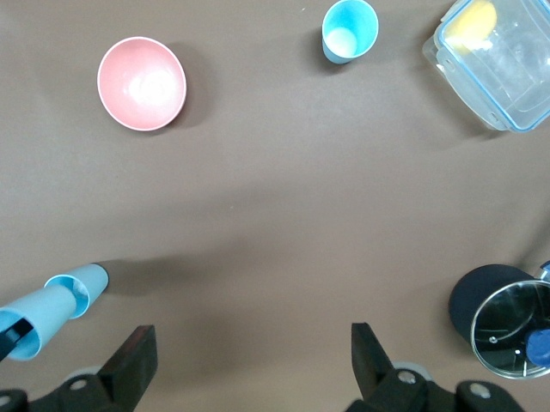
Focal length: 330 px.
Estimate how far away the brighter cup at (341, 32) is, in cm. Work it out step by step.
Actual size ≈ 8.4 cm
Edges: (322, 32), (377, 32)
Apparent size = 377 − 322 = 55 px
Depth = focal length × actual size ÷ apparent size = 330 × 8.4 ÷ 55 = 50.4 cm
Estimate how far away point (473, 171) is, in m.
0.56
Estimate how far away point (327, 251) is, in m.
0.59
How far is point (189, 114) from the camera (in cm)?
55.4
